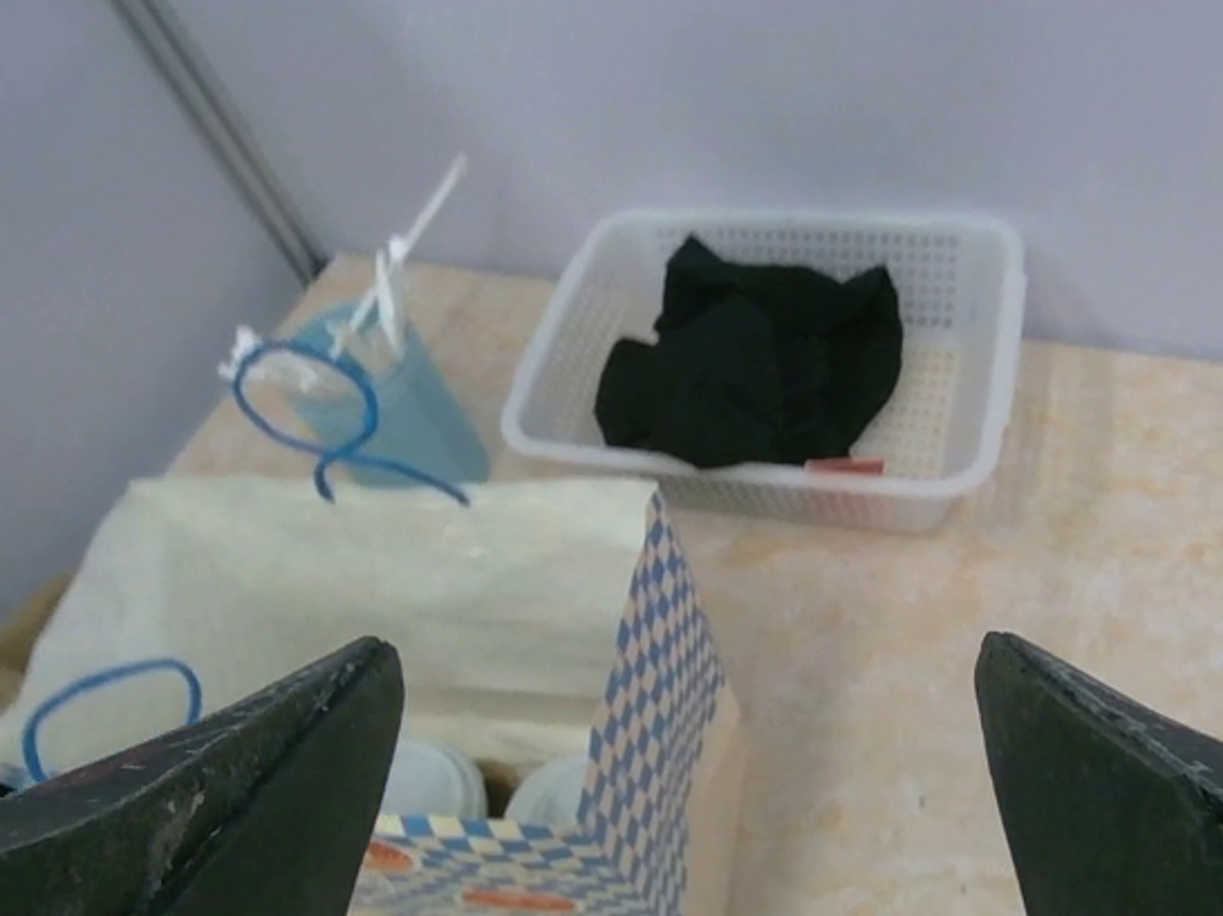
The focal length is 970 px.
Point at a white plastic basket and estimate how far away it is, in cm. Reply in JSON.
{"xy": [953, 254], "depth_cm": 75.1}
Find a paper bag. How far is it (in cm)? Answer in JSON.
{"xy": [531, 599], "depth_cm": 51.7}
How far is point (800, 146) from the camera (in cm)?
73.2
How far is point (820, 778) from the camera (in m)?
0.62
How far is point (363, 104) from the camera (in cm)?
85.3
